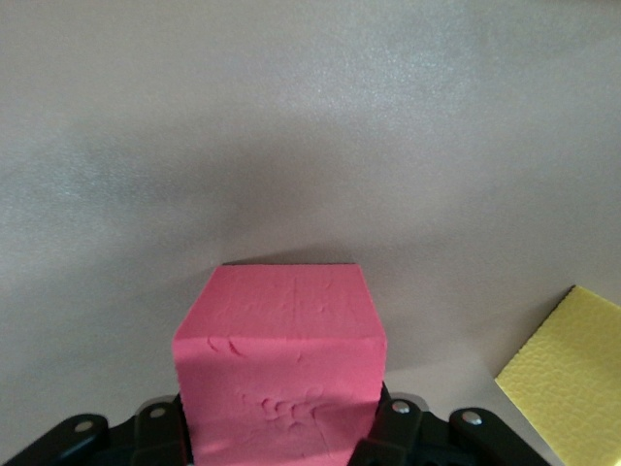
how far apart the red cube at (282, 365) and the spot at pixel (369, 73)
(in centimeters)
11.1cm
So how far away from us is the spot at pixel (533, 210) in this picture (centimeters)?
16.2cm
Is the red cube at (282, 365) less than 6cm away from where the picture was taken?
no
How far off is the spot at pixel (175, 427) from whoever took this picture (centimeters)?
10.4cm
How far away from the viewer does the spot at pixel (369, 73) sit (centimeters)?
14.5cm
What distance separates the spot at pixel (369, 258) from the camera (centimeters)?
16.5cm
